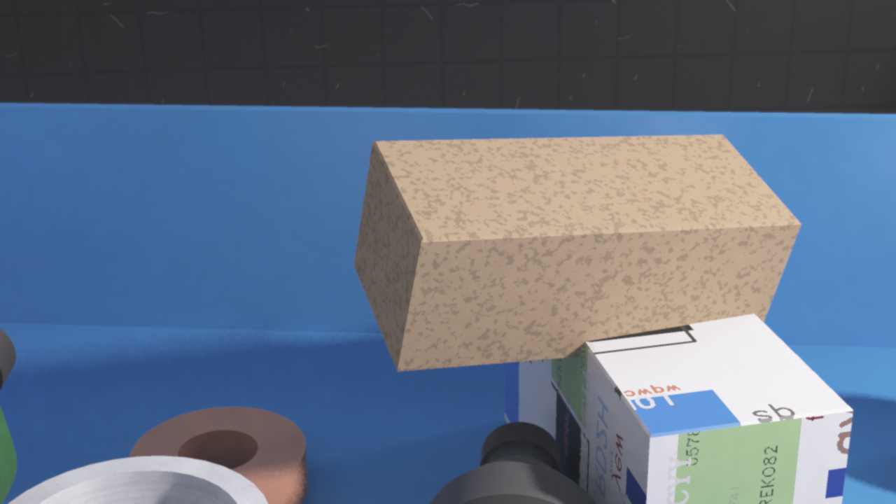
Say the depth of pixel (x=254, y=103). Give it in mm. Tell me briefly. Pixel (x=254, y=103) is at a depth of 1025 mm.
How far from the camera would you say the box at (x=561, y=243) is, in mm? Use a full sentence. The distance from the camera to the box at (x=561, y=243) is 424 mm.
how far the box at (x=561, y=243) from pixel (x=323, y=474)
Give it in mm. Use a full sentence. Taking depth into account, the box at (x=561, y=243) and pixel (x=323, y=474) are 177 mm apart.
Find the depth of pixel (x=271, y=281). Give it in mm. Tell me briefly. From the lens, pixel (x=271, y=281) is about 658 mm away.
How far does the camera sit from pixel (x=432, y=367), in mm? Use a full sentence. As far as I can tell, pixel (x=432, y=367) is 440 mm from the camera.
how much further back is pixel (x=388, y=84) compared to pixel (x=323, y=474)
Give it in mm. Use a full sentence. Taking pixel (x=323, y=474) as the reference, pixel (x=388, y=84) is farther away by 481 mm.
